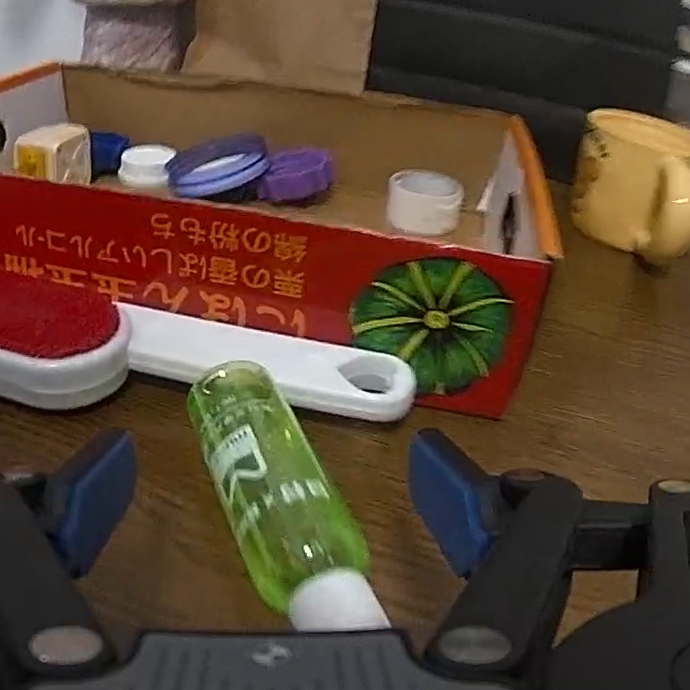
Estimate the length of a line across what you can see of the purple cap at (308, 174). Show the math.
True size ≈ 4.3 cm
Edges: (265, 174), (333, 174)
Size in pixels = 333 - 265 = 68 px
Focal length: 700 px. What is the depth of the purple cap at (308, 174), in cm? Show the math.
Distance from the camera = focal length * true size / size in pixels = 700 * 4.3 / 68 = 44.3 cm
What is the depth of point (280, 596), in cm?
16.4
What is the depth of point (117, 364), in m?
0.246
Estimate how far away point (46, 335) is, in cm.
24.1
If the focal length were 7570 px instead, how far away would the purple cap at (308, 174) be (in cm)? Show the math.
Distance from the camera = focal length * true size / size in pixels = 7570 * 4.3 / 68 = 478.7 cm
